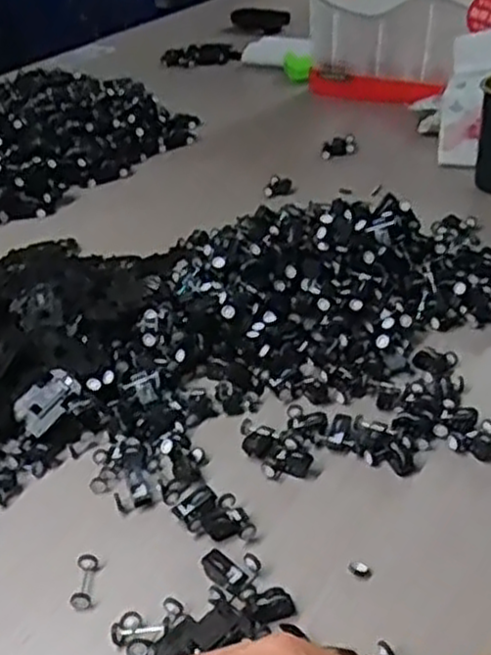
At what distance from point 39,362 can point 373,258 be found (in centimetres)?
25.6

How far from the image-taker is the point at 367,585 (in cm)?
39.8

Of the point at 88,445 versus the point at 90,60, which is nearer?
the point at 88,445

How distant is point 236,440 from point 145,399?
0.233ft

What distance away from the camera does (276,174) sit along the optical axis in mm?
854

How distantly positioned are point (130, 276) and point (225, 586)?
0.307 m

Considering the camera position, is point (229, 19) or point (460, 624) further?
point (229, 19)

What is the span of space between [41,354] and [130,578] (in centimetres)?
19.4

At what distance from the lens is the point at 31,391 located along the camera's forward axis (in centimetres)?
51.3

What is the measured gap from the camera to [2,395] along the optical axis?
0.519 meters

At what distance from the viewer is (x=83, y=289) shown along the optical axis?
0.634 meters

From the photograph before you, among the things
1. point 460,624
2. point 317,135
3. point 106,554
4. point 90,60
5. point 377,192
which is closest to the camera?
point 460,624

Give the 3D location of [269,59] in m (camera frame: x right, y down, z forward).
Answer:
(0.037, -0.403, 1.221)

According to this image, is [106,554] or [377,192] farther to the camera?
[377,192]

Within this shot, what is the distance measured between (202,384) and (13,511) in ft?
0.521

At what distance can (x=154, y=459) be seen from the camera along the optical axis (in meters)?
0.484

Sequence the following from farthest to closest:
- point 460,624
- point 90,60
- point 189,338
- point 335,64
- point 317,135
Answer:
point 90,60
point 335,64
point 317,135
point 189,338
point 460,624

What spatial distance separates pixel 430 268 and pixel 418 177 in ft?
0.973

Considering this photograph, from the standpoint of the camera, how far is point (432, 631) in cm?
37.4

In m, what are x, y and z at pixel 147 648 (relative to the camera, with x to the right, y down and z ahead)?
(-0.048, 0.156, 0.363)

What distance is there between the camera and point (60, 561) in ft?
1.412

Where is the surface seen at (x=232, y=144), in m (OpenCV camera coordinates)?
(-0.015, -0.213, 0.939)

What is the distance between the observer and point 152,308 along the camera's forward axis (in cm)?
58.1
